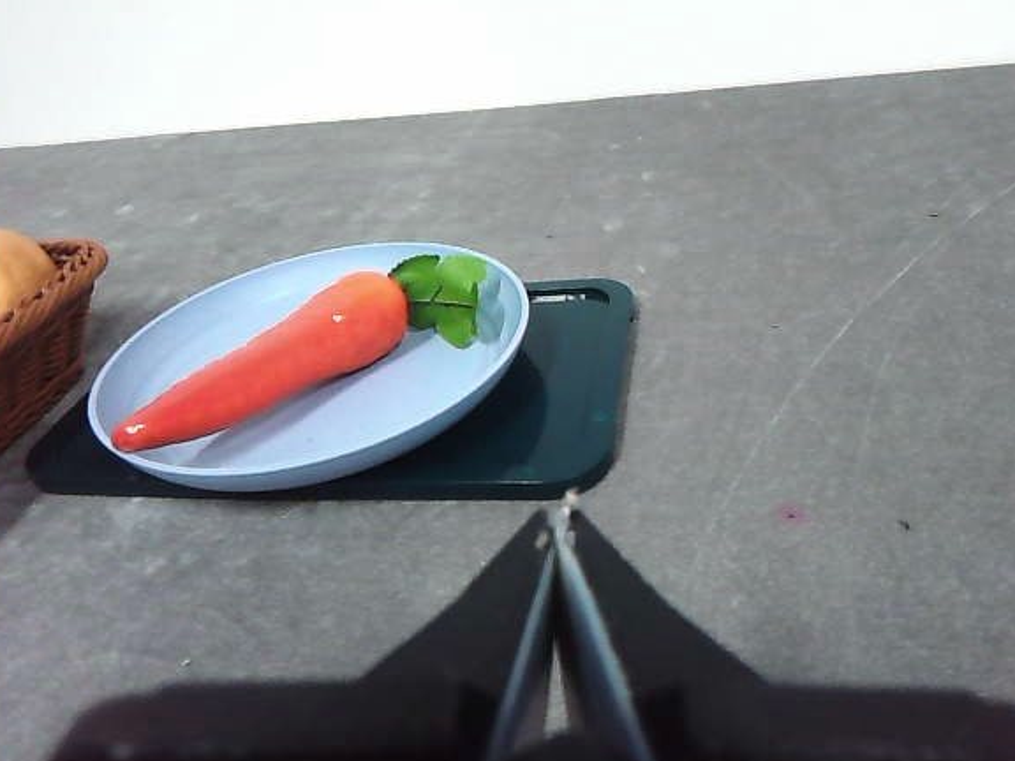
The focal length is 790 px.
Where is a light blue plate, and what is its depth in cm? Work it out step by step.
Position in the image: (363, 418)
Edge pixels: (91, 428), (527, 310)
Apparent size = √((527 - 91)² + (428 - 310)²) = 452 px
Real size ≈ 18.7 cm
Depth = focal length × real size / apparent size = 790 × 18.7 / 452 = 32.7 cm
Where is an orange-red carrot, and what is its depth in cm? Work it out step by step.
Position in the image: (353, 321)
Edge pixels: (148, 449), (402, 293)
Apparent size = √((402 - 148)² + (449 - 293)²) = 298 px
Real size ≈ 12.7 cm
Depth = focal length × real size / apparent size = 790 × 12.7 / 298 = 33.7 cm
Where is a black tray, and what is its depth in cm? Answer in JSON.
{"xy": [540, 439], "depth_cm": 33.0}
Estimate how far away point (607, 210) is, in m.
0.525
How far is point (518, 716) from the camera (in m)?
0.088
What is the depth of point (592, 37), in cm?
69.9
